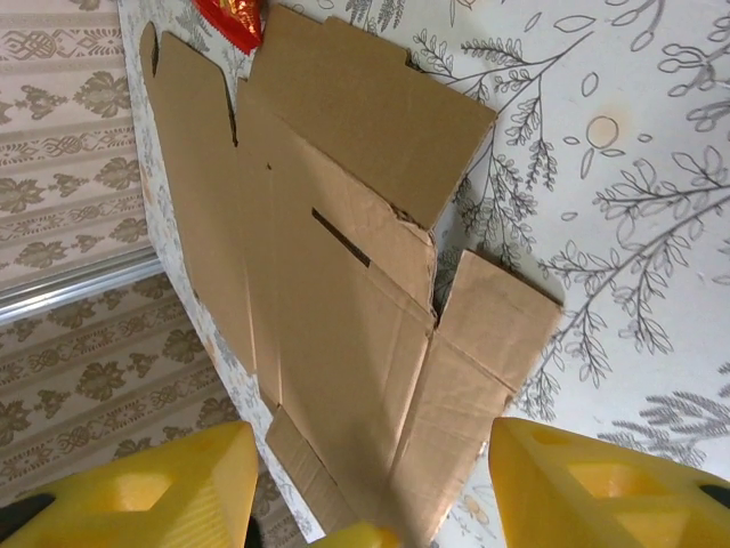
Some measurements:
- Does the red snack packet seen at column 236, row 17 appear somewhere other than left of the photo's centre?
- No.
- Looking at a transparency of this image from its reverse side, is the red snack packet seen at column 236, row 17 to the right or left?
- Right.
